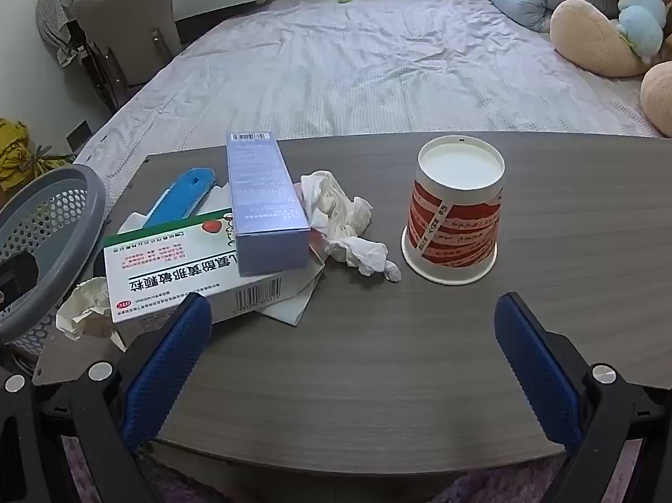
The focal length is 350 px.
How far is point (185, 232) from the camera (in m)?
0.228
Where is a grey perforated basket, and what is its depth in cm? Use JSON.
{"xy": [54, 218], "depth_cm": 39.5}
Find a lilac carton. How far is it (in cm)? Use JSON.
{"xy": [270, 221], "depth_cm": 20.1}
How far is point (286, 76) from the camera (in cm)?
74.6
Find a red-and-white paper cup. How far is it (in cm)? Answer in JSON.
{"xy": [454, 213], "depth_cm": 19.7}
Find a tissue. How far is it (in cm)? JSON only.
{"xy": [339, 218], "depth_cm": 25.6}
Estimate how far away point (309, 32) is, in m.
0.988
